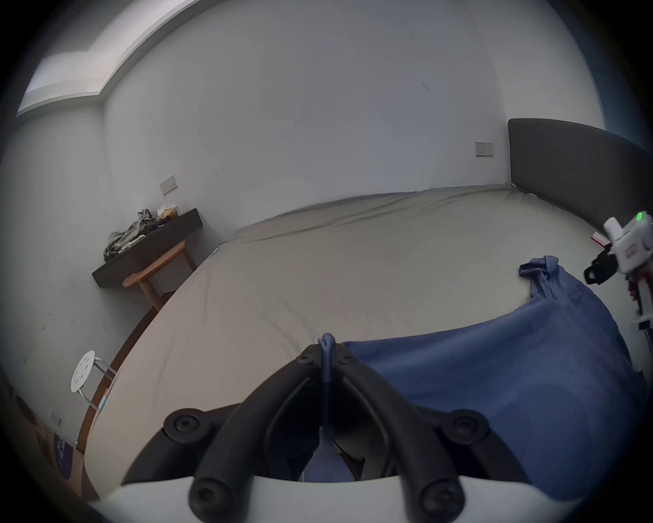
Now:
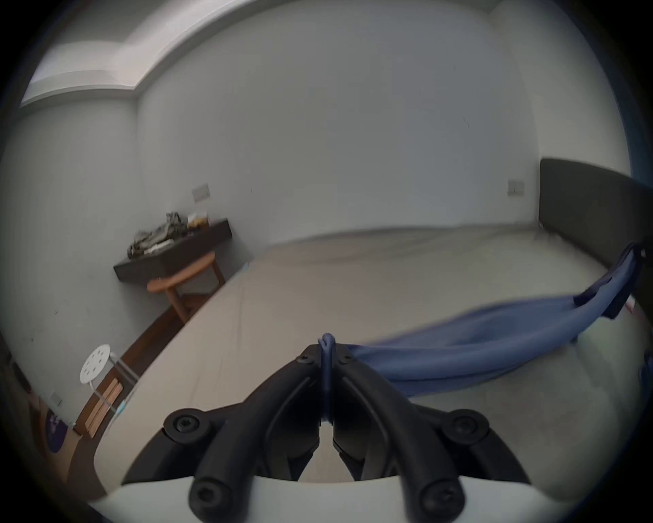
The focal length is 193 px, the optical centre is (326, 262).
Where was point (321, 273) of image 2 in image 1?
[287, 243]
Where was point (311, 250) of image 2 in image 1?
[278, 226]
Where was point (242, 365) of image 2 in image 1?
[206, 336]
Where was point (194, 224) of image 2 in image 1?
[163, 216]
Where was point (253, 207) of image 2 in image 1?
[219, 193]
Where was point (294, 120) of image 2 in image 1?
[253, 102]
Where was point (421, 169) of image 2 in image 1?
[383, 137]
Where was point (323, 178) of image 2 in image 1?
[285, 155]
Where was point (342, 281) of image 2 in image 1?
[306, 247]
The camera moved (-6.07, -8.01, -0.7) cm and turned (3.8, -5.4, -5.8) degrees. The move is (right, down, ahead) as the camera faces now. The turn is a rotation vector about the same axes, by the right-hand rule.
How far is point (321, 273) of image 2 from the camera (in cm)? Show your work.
Same point in image 1: (287, 243)
Lens distortion: small
Without the rotation = (287, 243) rotated by (-3.8, 5.4, 5.8) degrees = (307, 253)
Shift in y = 253 − 273 = -20 px
Pixels from centre = 253 − 262 = -9 px
Depth = (focal length × move down − pixels from centre × move ahead) ÷ shift = (193 × (-8.01) − (-9) × (-0.7)) ÷ (-20) = (-1545.93 − 6.3) ÷ (-20) = -1552.23 ÷ (-20) = 77.6 cm
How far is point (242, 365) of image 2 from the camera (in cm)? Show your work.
Same point in image 1: (206, 336)
Lens distortion: too large to triangulate
Estimated depth ≈ 40.9 cm
